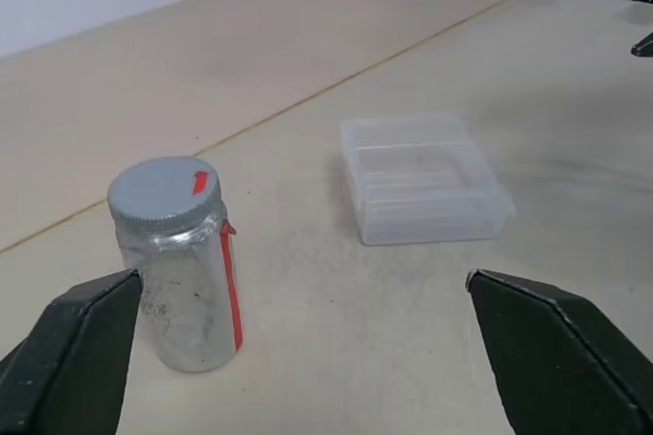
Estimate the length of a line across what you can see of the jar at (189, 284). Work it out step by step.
Real size ≈ 11.4 cm
Opposite edges: (153, 159), (214, 369)
Apparent size = √((214 − 153)² + (369 − 159)²) = 219 px
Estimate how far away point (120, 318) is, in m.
0.087
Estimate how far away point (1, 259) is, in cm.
34.5
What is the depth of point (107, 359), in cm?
8.0
